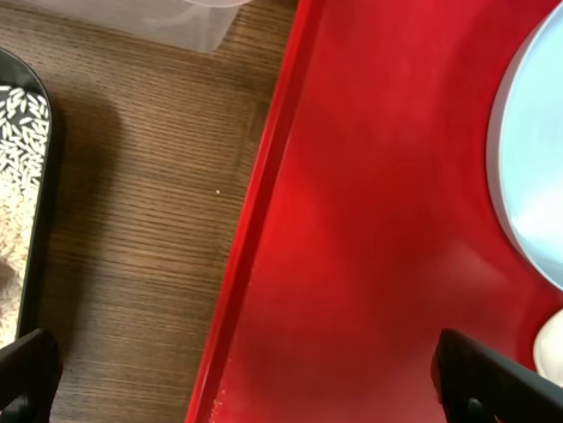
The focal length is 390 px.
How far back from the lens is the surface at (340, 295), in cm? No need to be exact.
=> 22 centimeters.
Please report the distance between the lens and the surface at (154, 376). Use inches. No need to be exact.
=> 8 inches.
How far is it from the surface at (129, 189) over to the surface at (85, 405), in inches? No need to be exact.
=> 5 inches.
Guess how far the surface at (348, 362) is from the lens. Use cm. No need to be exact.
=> 22 centimeters.
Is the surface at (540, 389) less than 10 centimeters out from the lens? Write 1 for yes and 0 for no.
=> 1
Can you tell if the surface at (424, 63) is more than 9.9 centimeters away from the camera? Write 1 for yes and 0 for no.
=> 1
